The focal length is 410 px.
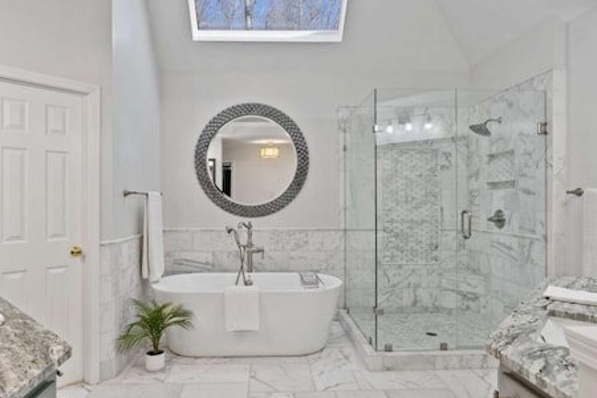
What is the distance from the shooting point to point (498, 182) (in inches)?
135

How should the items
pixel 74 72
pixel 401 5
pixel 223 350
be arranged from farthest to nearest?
pixel 401 5 → pixel 223 350 → pixel 74 72

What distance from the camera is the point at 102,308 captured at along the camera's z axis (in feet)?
8.97

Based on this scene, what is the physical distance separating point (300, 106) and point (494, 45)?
5.92ft

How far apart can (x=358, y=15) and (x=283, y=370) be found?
312 centimetres

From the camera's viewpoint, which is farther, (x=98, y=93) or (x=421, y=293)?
(x=421, y=293)

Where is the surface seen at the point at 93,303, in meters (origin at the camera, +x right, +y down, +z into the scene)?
(-1.38, 0.70, 2.70)

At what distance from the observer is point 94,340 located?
8.85 ft

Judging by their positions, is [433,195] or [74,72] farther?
[433,195]

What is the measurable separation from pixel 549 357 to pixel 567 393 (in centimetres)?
18

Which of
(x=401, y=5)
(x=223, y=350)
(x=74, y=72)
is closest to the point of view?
(x=74, y=72)

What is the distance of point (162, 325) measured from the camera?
2.93m

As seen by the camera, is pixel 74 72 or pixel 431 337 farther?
pixel 431 337

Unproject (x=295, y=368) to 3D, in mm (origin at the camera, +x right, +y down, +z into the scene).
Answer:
(-30, 1239, 3017)

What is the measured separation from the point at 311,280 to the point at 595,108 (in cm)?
240

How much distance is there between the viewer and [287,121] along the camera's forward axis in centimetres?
413

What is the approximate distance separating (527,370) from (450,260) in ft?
8.46

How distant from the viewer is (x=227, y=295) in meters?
3.09

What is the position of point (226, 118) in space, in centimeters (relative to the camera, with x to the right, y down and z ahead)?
(-73, -80, 407)

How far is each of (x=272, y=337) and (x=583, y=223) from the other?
227 cm

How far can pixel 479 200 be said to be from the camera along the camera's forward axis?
3511mm

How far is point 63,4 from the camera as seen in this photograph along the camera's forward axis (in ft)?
8.33

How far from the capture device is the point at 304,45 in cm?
396
